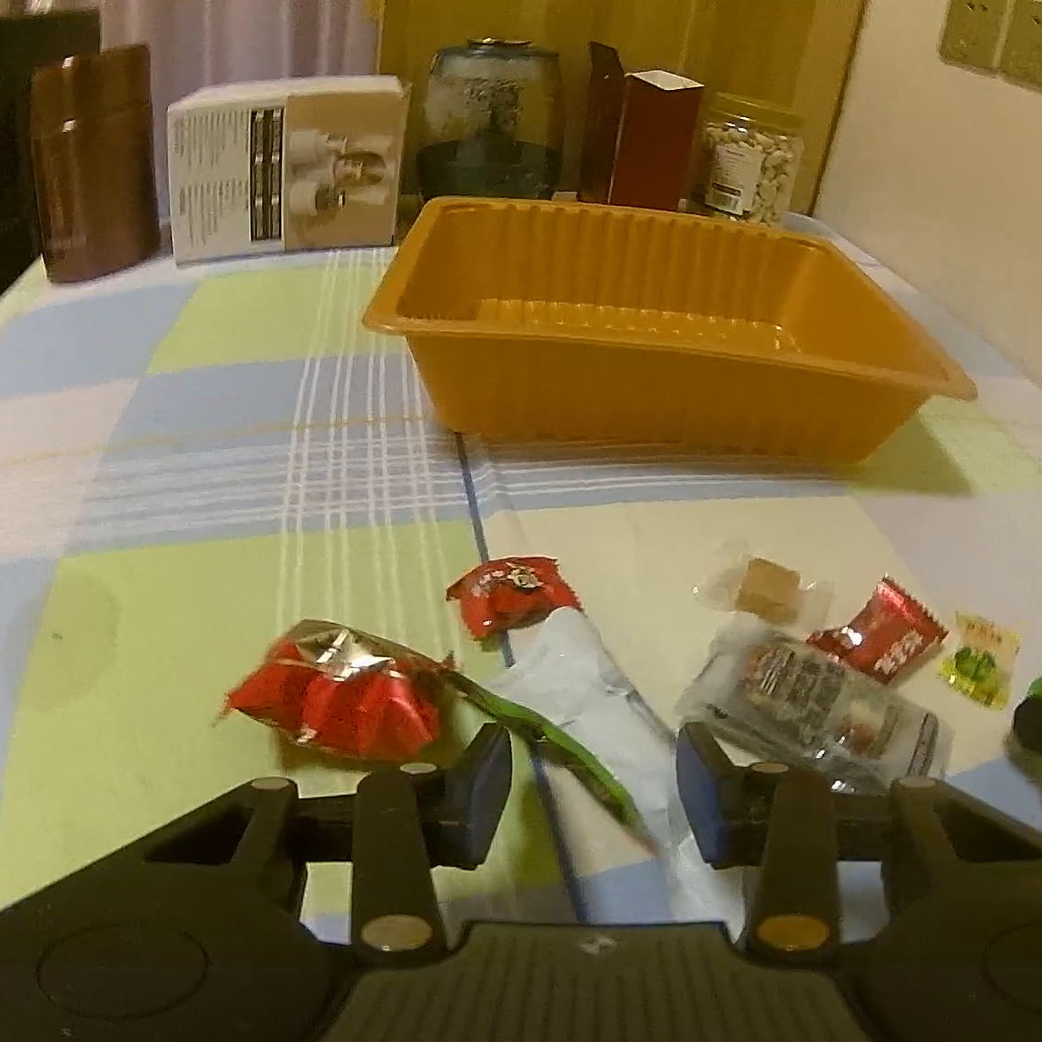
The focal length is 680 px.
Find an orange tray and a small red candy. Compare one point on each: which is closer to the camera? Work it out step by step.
Orange tray: at (660, 409), depth ≈ 29.0 cm
Small red candy: at (515, 591), depth ≈ 22.6 cm
Depths: 22.6 < 29.0
Closer to the camera: small red candy
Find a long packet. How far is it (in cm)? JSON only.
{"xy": [587, 709], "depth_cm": 19.9}
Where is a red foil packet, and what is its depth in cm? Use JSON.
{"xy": [333, 700], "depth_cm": 17.1}
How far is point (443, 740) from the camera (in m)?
0.197
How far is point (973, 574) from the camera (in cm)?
28.5
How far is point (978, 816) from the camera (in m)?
0.080
